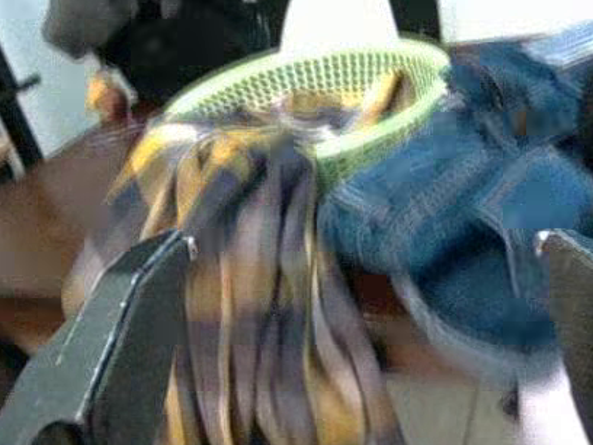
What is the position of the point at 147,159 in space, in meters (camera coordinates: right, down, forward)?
(-0.125, -0.054, 0.506)

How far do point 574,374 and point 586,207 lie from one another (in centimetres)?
26.1

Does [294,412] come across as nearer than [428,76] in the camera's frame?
Yes

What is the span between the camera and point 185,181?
0.435m

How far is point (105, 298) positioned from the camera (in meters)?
0.085

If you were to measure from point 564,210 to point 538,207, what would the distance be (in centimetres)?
1.5

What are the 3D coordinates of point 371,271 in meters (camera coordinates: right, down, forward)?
(0.050, 0.032, 0.402)

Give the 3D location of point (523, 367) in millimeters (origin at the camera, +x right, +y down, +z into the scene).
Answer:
(129, 82, 339)

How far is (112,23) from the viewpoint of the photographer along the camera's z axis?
2.955 ft

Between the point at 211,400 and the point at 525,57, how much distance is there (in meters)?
0.352

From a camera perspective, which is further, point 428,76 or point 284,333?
point 428,76

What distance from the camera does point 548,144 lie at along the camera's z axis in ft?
1.429

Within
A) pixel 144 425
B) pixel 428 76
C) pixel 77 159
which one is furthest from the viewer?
pixel 77 159

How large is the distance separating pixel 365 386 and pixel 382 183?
0.140 meters

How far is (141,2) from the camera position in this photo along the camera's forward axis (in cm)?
88.7

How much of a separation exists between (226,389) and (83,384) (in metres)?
0.350

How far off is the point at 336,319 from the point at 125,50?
707 mm

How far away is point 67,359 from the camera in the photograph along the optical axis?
0.249 ft

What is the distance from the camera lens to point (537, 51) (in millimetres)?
476

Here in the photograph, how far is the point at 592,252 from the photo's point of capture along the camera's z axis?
92 mm

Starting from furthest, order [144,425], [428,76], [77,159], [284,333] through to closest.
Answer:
1. [77,159]
2. [428,76]
3. [284,333]
4. [144,425]

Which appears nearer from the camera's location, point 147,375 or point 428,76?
point 147,375

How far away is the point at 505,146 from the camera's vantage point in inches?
17.50
